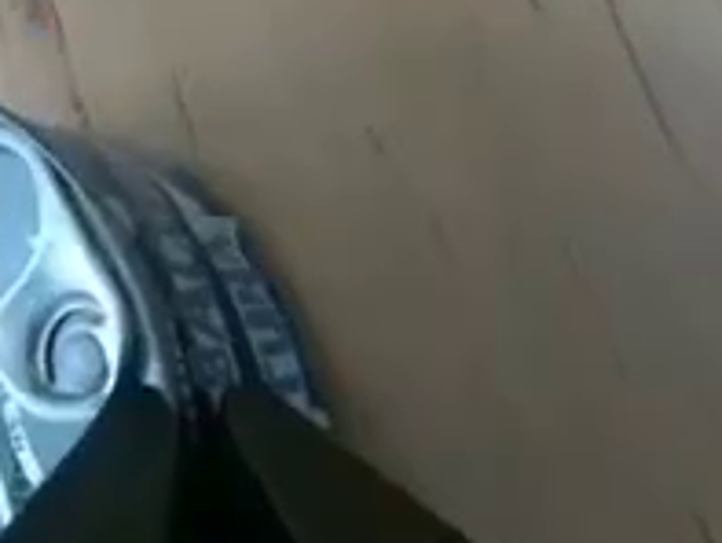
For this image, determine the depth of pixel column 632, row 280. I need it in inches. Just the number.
3.7
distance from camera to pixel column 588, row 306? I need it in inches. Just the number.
3.7
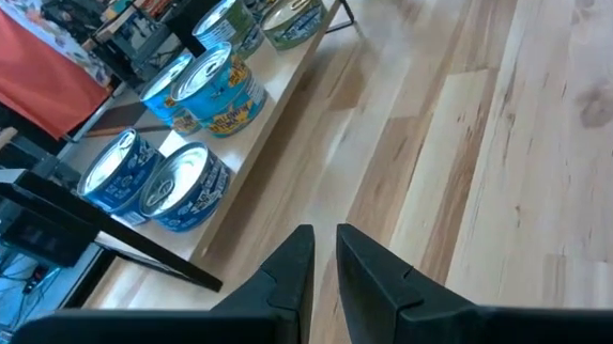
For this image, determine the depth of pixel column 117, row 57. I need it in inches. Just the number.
128.6
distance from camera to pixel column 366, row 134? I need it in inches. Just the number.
13.2
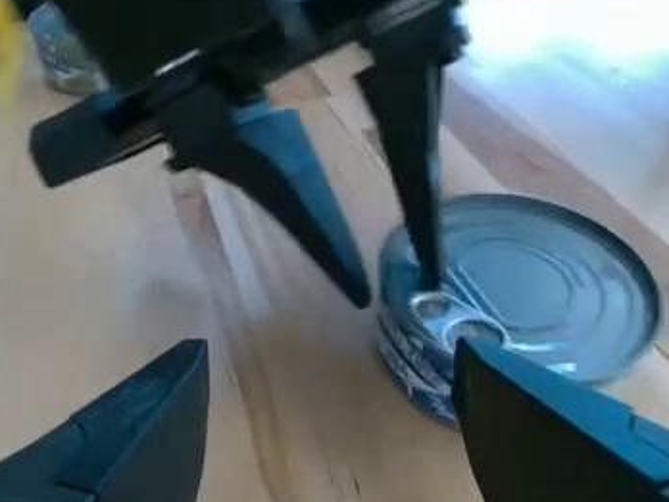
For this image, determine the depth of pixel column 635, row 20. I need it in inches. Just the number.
18.0
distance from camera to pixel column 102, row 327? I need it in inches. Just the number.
8.6
